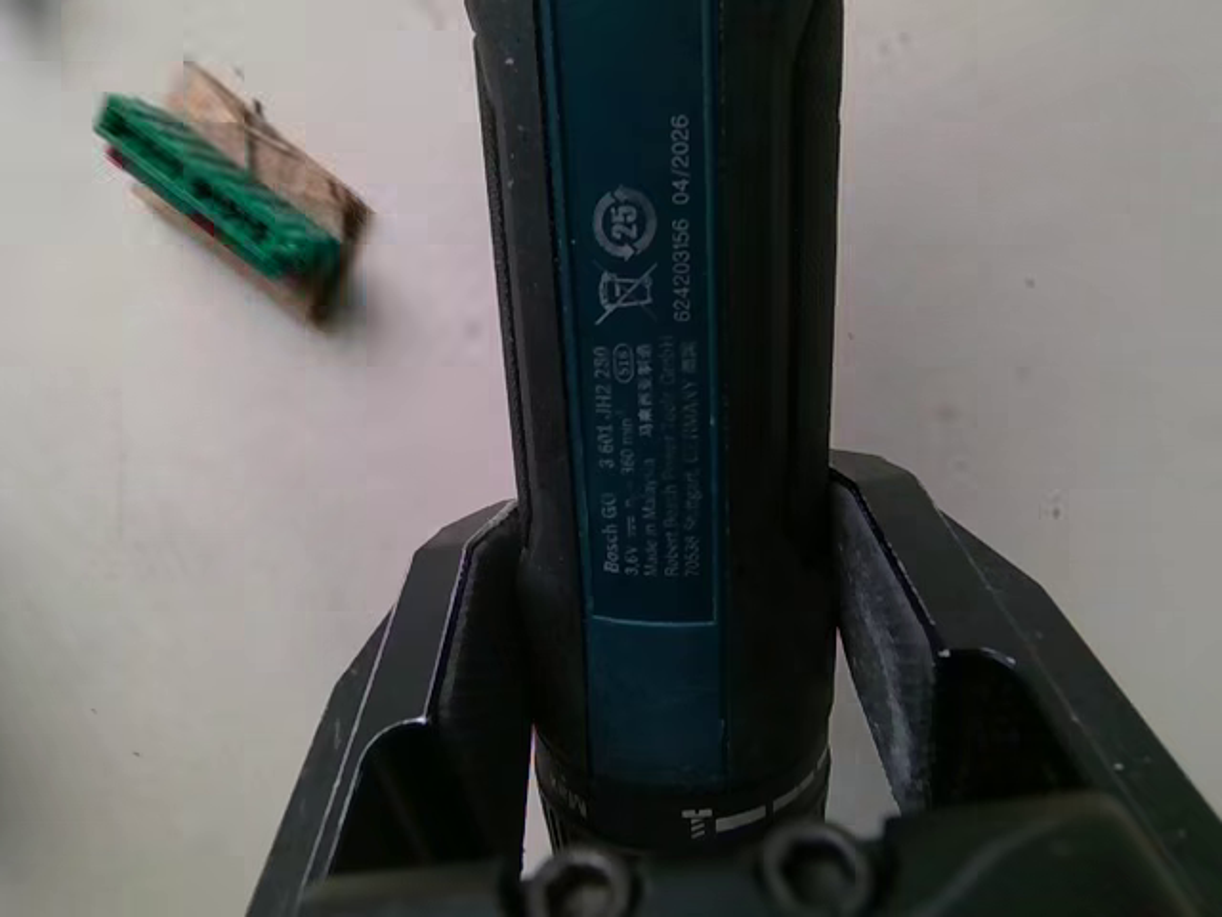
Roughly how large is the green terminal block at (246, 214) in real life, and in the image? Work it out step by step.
Actual size ≈ 4.8 cm
Edges: (103, 107), (327, 276)
Apparent size = sqrt((327 - 103)^2 + (276 - 107)^2) = 281 px
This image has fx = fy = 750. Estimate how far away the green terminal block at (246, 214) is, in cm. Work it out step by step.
Distance from the camera = focal length * actual size / apparent size = 750 * 4.8 / 281 = 12.8 cm
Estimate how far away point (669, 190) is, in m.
0.064
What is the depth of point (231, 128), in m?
0.141
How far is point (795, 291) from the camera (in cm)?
6.9
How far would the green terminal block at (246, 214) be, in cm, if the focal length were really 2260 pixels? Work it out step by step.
Distance from the camera = focal length * actual size / apparent size = 2260 * 4.8 / 281 = 38.6 cm
